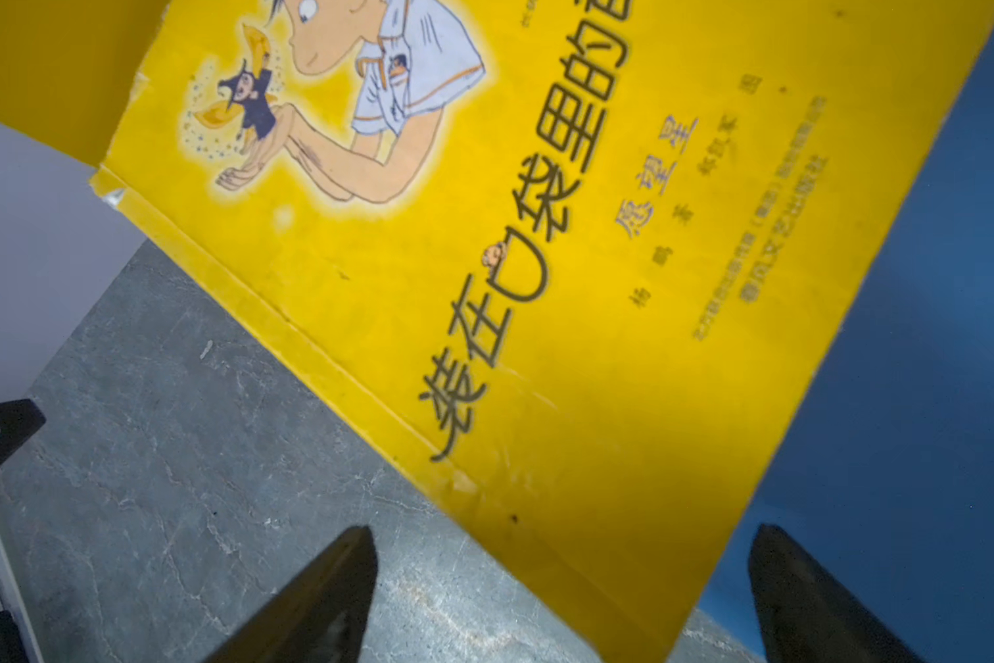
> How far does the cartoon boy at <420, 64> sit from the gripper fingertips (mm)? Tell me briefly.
roughly 115 mm
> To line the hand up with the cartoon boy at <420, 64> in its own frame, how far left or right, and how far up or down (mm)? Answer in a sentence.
Go 35 mm left and 87 mm up.
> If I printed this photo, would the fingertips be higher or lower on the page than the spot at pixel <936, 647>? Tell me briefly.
In the photo, the fingertips appear higher than the spot at pixel <936, 647>.
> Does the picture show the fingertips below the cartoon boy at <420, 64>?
Yes.
